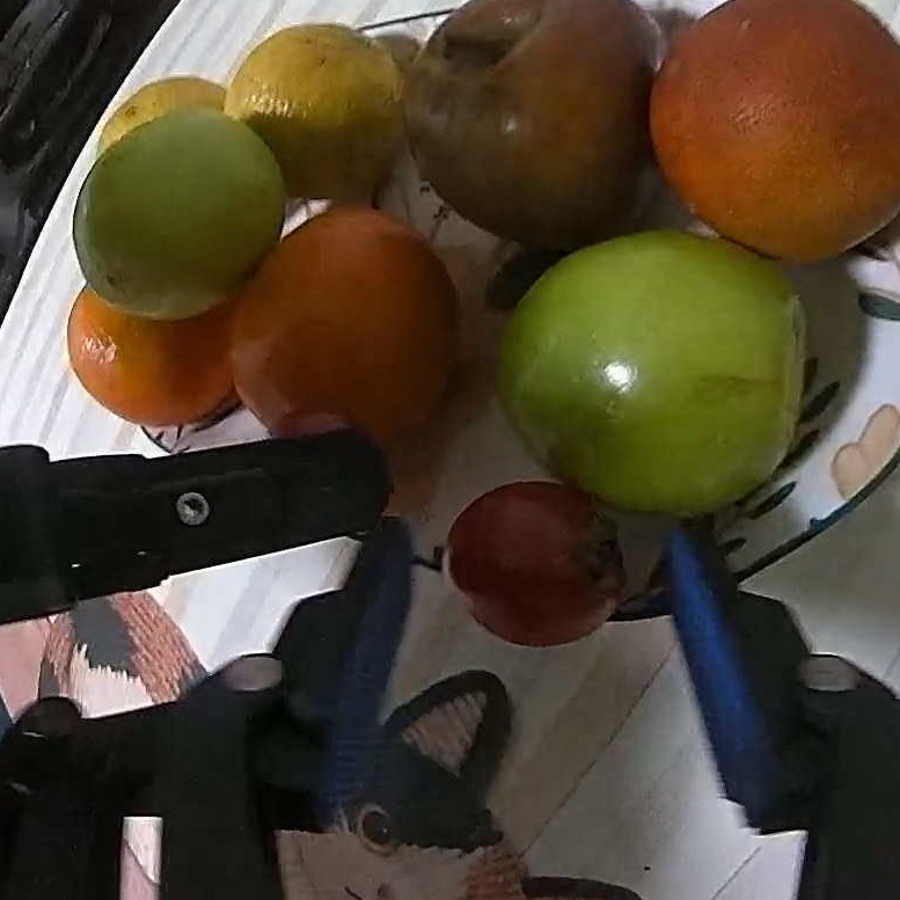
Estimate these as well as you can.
Say someone nudges the green apple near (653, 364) straight toward the middle of the picture. Would it slide left or right? Left
Compared with panning right, does panning the camera left carry more or less chance of the green apple blocking the middle of the view? Less
